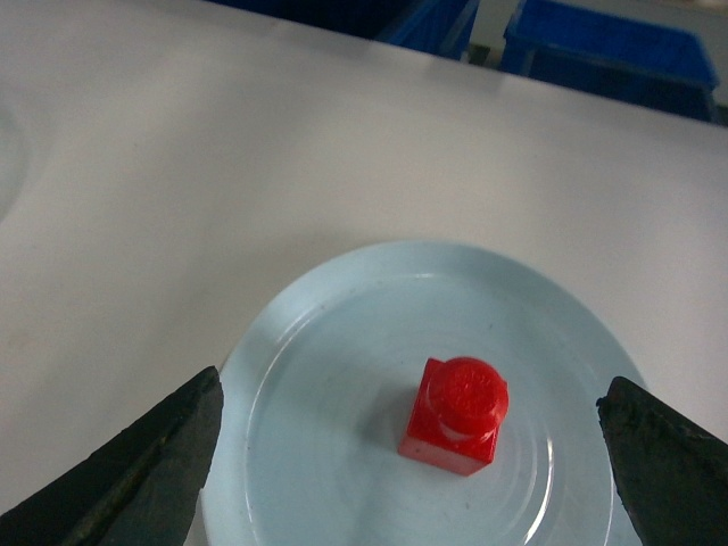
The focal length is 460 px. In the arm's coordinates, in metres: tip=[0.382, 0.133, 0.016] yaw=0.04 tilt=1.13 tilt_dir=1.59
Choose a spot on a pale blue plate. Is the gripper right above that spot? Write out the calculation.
Pale blue plate: pixel (330, 375)
Spot straight below the gripper: (388, 481)
Offset right in the picture ≈ -0.026 m
Offset up in the picture ≈ 0.045 m
Picture right, in the arm's axes = (cos(yaw), sin(yaw)) = (cos(0.04), sin(0.04)) = (0.999, 0.040)
Picture up, in the arm's axes = (-sin(yaw), cos(yaw)) = (-0.040, 0.999)
Move = offset right × picture right + offset up × picture up = -0.026 × (0.999, 0.040) + 0.045 × (-0.040, 0.999) = (-0.028, 0.044) m
Goal = tip + move = (0.382, 0.133) + (-0.028, 0.044) = (0.354, 0.177) m
Length of the move = √((-0.028)² + 0.044²) = 0.052 m
Lined up (within 0.02 m)? 0.052 ≥ 0.02, so no
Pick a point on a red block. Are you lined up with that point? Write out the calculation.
Red block: pixel (457, 412)
Spot straight below the gripper: (388, 481)
Offset right in the picture ≈ 0.020 m
Offset up in the picture ≈ 0.011 m
Picture right, in the arm's axes = (cos(yaw), sin(yaw)) = (cos(0.04), sin(0.04)) = (0.999, 0.040)
Picture up, in the arm's axes = (-sin(yaw), cos(yaw)) = (-0.040, 0.999)
Move = offset right × picture right + offset up × picture up = 0.020 × (0.999, 0.040) + 0.011 × (-0.040, 0.999) = (0.020, 0.012) m
Goal = tip + move = (0.382, 0.133) + (0.020, 0.012) = (0.402, 0.145) m
Length of the move = √(0.020² + 0.012²) = 0.023 m
Lined up (within 0.02 m)? 0.023 ≥ 0.02, so no
